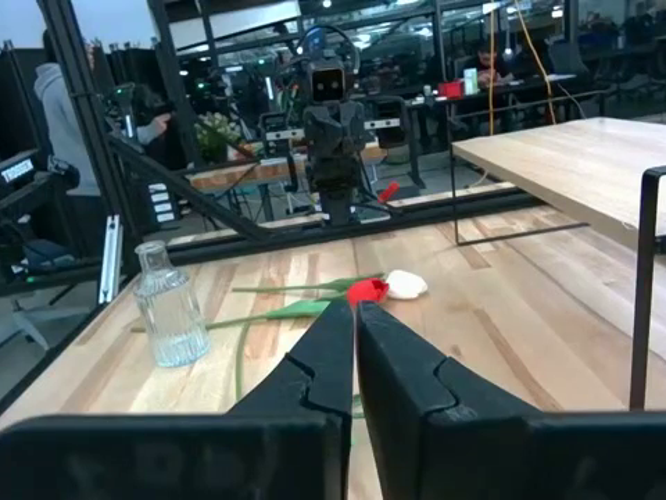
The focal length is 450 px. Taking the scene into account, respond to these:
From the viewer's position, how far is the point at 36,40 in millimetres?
3184

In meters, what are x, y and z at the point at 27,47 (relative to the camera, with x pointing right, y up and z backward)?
(-2.185, 1.441, -3.114)

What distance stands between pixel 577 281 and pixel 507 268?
8.0cm

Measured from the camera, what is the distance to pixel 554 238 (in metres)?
0.615

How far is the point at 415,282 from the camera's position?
1.717ft

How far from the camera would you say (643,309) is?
0.249 metres

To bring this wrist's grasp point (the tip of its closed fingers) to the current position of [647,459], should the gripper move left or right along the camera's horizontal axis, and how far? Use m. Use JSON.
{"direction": "right", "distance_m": 0.018}

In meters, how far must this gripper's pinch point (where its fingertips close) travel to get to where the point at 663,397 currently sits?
0.321

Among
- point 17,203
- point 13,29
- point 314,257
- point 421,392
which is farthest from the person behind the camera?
point 13,29

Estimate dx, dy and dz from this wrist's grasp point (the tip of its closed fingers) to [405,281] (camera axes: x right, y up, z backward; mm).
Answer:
(77, -18, -416)

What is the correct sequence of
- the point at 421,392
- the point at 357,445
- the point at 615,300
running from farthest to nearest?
1. the point at 615,300
2. the point at 357,445
3. the point at 421,392

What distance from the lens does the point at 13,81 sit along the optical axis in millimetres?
3052

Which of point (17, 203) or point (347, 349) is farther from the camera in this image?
point (17, 203)

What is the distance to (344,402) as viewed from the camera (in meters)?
0.063

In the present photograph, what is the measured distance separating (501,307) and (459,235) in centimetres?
22.5

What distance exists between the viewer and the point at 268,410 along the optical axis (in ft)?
0.190

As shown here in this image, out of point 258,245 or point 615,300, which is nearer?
point 615,300

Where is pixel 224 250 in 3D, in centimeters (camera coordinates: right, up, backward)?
(-18.6, -0.1, -76.5)

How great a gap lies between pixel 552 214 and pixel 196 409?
0.578 metres

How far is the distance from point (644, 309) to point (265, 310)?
0.400 meters

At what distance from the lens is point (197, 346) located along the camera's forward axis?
0.474 meters

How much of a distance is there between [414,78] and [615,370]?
4.317 meters

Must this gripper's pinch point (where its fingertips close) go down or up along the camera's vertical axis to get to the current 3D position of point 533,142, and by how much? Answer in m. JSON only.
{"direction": "up", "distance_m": 0.138}

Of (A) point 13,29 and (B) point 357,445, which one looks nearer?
(B) point 357,445

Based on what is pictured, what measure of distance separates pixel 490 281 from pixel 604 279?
11.5cm

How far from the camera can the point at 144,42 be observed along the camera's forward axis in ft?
11.625

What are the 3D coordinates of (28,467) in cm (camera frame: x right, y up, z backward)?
(-2.5, -1.8, -3.5)
